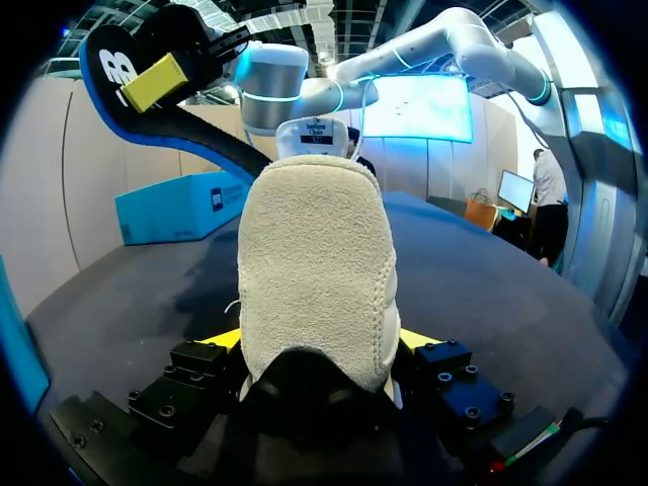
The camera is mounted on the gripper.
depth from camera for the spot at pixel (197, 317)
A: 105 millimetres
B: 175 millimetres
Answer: B
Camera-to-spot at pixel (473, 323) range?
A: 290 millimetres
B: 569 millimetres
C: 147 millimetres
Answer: C
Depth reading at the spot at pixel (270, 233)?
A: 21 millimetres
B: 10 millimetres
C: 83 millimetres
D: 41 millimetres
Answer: C
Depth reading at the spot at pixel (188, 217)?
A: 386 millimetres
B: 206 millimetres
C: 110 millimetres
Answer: A
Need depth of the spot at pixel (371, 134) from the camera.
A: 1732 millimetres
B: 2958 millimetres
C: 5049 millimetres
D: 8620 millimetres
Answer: A
